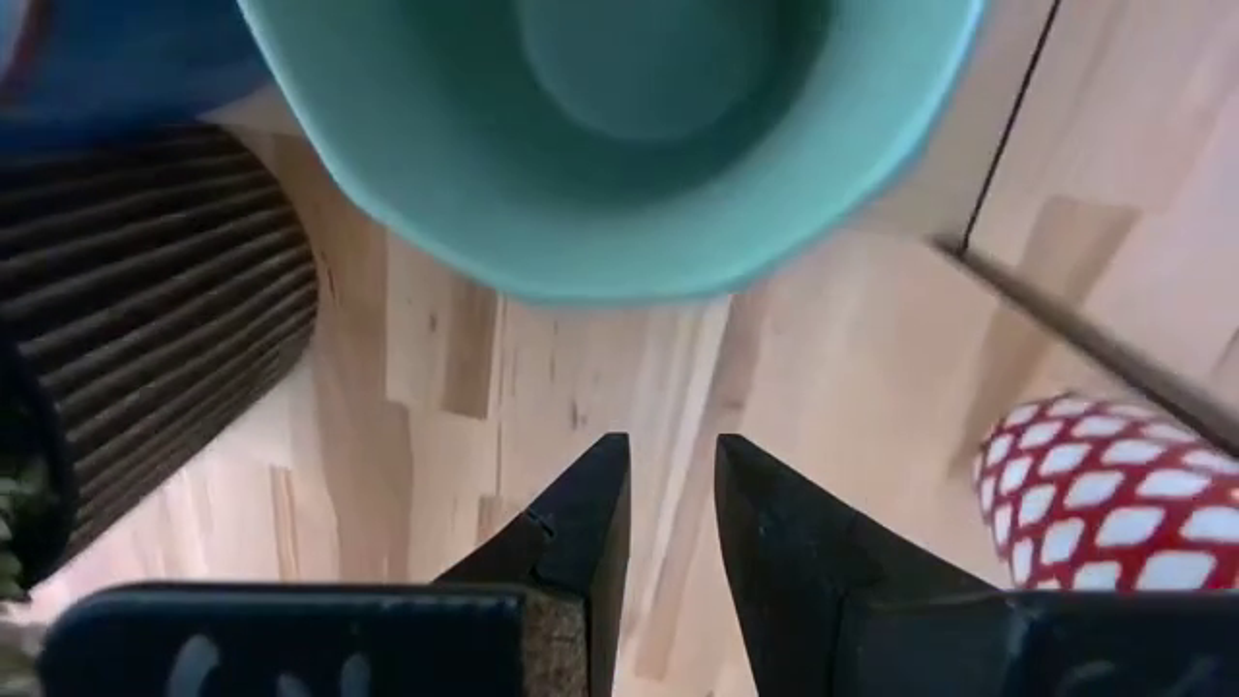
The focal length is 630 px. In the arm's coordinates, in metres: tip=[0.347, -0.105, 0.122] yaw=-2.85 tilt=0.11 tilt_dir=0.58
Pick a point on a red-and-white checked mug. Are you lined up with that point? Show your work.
Red-and-white checked mug: pixel (1114, 512)
Where the gripper would land: (690, 273)
Gap right in the image ≈ 0.120 m
Gap up in the image ≈ -0.048 m
Image right, in the arm's axes = (cos(yaw), sin(yaw)) = (cos(-2.85), sin(-2.85)) = (-0.958, -0.287)
Image up, in the arm's axes = (-sin(yaw), cos(yaw)) = (0.287, -0.958)
Move = gap right · image right + gap up · image up = 0.120 · (-0.958, -0.287) + (-0.048) · (0.287, -0.958) = (-0.129, 0.012) m
New position = tip + move = (0.347, -0.105) + (-0.129, 0.012) = (0.218, -0.093) m
Distance to move = √((-0.129)² + 0.012²) = 0.130 m
Lined up (within 0.02 m)? 0.130 ≥ 0.02, so no
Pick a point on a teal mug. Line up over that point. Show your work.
Teal mug: pixel (620, 136)
Where the gripper would land: (690, 273)
Gap right in the image ≈ -0.020 m
Gap up in the image ≈ 0.050 m
Image right, in the arm's axes = (cos(yaw), sin(yaw)) = (cos(-2.85), sin(-2.85)) = (-0.958, -0.287)
Image up, in the arm's axes = (-sin(yaw), cos(yaw)) = (0.287, -0.958)
Move = gap right · image right + gap up · image up = -0.020 · (-0.958, -0.287) + 0.050 · (0.287, -0.958) = (0.034, -0.042) m
New position = tip + move = (0.347, -0.105) + (0.034, -0.042) = (0.381, -0.147) m
Distance to move = √(0.034² + (-0.042)²) = 0.054 m
Already lined up (within 0.02 m)? 0.054 ≥ 0.02, so no
